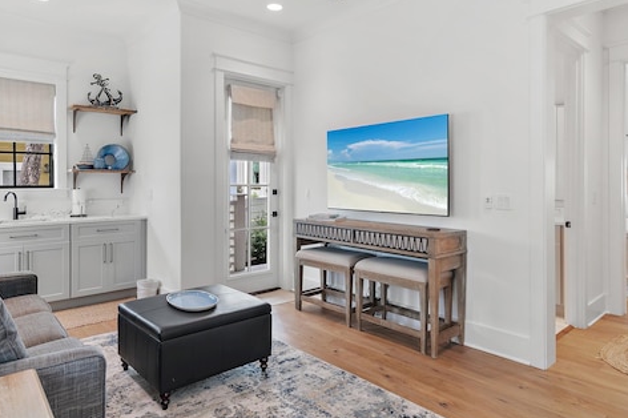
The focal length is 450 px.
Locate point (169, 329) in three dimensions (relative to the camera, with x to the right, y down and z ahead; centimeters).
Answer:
(-76, 63, 244)

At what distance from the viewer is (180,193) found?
4175 millimetres

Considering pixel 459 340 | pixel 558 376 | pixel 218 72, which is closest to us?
pixel 558 376

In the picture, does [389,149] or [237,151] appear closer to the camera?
[389,149]

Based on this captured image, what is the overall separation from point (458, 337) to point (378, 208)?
121cm

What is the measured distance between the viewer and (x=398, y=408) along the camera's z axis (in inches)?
97.1

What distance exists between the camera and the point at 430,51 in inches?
138

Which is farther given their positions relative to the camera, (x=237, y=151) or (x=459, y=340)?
(x=237, y=151)

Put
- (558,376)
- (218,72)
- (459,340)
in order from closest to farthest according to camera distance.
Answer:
(558,376) < (459,340) < (218,72)

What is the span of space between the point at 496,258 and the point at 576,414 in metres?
1.07

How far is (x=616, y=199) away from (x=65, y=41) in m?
5.69

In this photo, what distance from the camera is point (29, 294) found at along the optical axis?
10.2ft

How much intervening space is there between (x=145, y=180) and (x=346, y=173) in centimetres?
220

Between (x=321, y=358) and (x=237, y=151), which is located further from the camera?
(x=237, y=151)

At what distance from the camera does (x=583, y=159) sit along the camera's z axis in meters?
3.71

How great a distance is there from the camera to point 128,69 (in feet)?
16.9

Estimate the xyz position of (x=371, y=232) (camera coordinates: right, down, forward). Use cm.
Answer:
(47, 18, 359)

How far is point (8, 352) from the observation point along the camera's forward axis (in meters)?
1.53

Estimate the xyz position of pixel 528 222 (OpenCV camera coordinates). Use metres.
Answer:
(1.44, 0.09, 2.97)

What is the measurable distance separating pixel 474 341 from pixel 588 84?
7.81 feet

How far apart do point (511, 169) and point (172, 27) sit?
10.7 ft

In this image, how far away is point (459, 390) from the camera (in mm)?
2669

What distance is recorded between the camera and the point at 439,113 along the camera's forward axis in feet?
11.4
